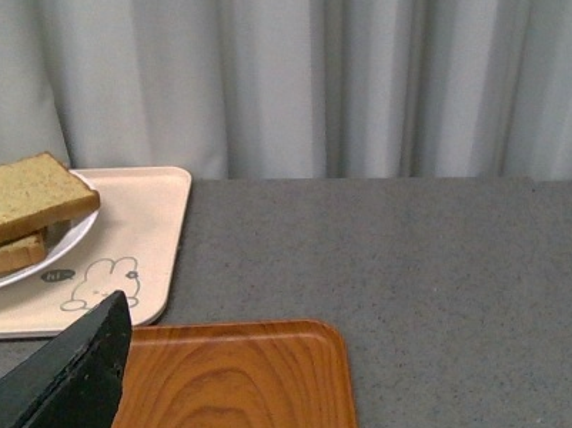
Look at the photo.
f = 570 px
### Which way is the orange wood-grain tray at (237, 417), left or right of the gripper jaws?
left

### Project the fingertip-to-orange wood-grain tray at (237, 417) vector onto the approach axis: how long is it?
189 mm

### In the wrist image, what vertical offset does the orange wood-grain tray at (237, 417) have from the end effector's pointing axis?
282 mm down

